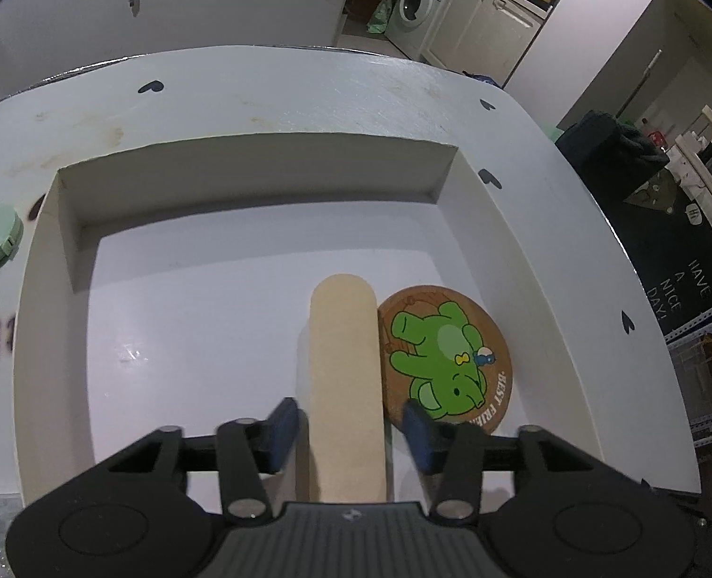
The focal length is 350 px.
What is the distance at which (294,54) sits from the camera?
0.35 meters

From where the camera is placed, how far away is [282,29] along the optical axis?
78.8 centimetres

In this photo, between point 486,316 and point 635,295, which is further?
point 635,295

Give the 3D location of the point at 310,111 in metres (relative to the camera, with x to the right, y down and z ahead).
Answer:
(-0.041, -0.165, 0.294)

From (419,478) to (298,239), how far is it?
0.508 feet

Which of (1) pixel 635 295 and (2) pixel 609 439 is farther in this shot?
(1) pixel 635 295

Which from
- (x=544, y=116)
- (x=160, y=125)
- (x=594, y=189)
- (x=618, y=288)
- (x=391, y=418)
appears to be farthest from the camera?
(x=544, y=116)

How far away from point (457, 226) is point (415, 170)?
51 millimetres

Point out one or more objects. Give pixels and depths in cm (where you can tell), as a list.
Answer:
- dark mat (671, 263)
- white tray (45, 338)
- cork coaster (446, 352): 19.3 cm
- white table (304, 90): 31.2 cm
- washing machine (415, 4)

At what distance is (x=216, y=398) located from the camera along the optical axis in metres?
0.15

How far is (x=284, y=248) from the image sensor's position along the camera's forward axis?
208 mm

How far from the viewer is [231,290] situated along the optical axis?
18.6 cm

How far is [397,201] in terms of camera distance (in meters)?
0.26

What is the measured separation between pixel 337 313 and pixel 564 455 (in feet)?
0.40

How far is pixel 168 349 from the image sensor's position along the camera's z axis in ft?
0.52

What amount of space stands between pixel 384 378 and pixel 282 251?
9.5 cm

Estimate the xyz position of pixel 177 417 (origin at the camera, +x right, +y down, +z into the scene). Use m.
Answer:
(-0.086, 0.060, 0.145)

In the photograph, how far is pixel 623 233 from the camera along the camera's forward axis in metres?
1.16
